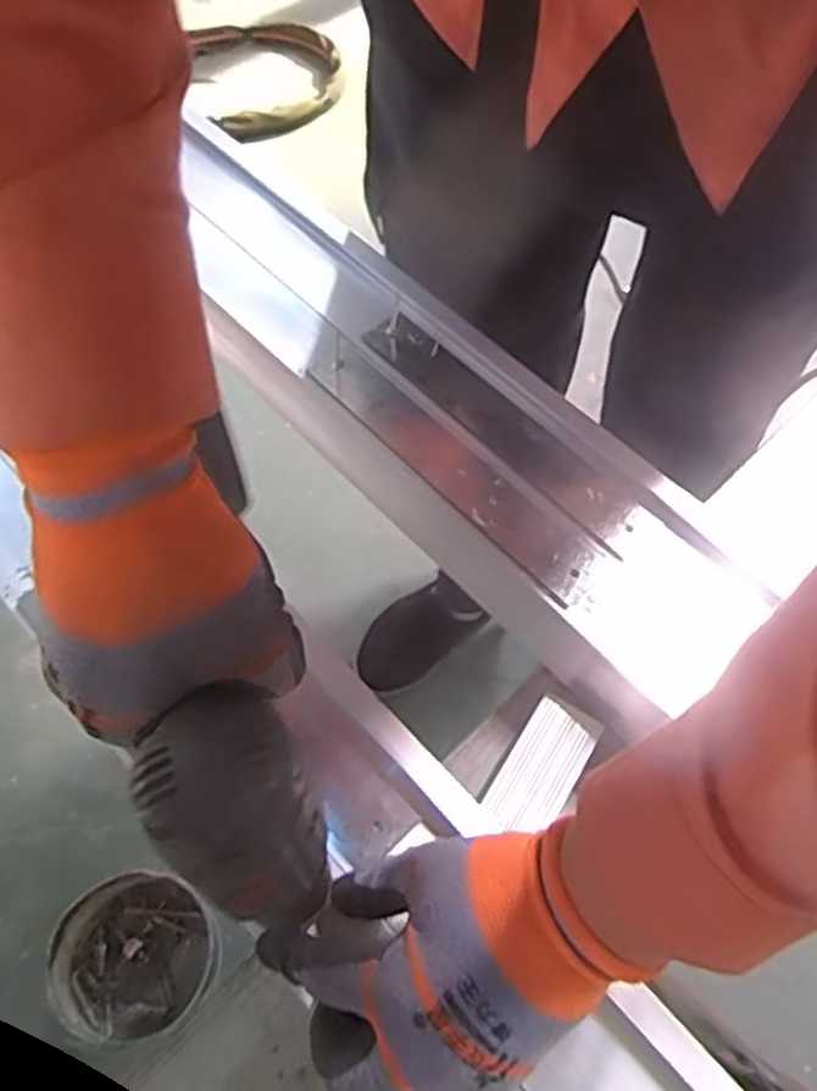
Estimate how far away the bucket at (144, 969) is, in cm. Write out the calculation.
Opposite edges: (47, 953), (222, 953)
Real size: about 18.5 cm
Size in the image = 222 - 47 = 175 px
Focal length: about 830 px
Distance from the camera = focal length * real size / size in the image = 830 * 18.5 / 175 = 87.7 cm
